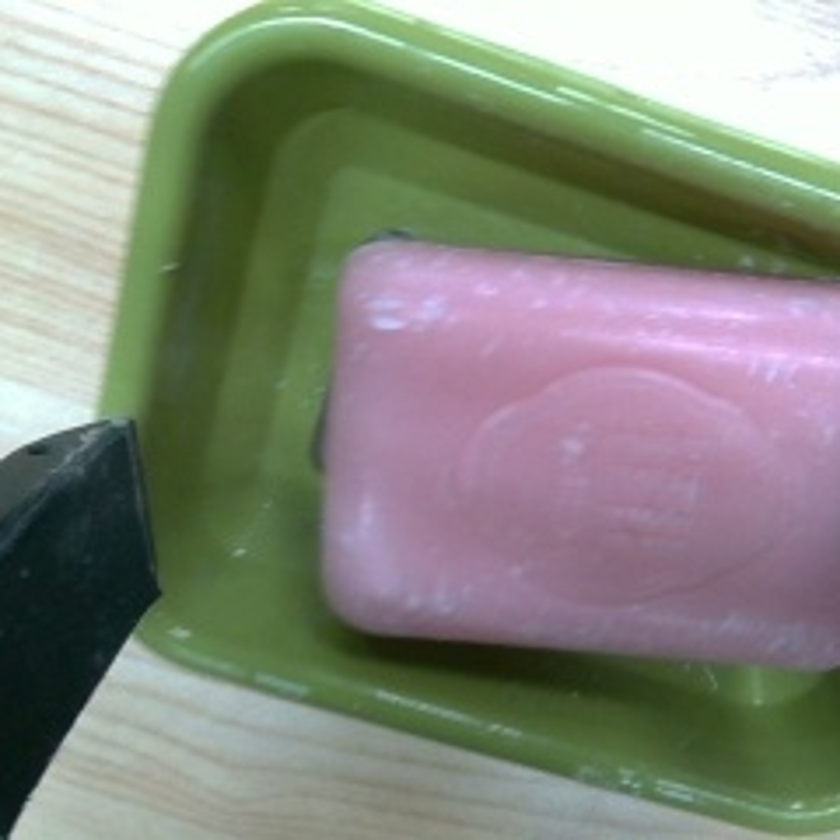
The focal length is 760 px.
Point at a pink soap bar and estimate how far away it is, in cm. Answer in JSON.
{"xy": [621, 428], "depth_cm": 8.2}
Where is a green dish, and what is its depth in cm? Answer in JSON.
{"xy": [351, 124], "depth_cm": 10.5}
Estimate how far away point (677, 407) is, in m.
0.081
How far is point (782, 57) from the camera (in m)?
0.117
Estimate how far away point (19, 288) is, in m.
0.129
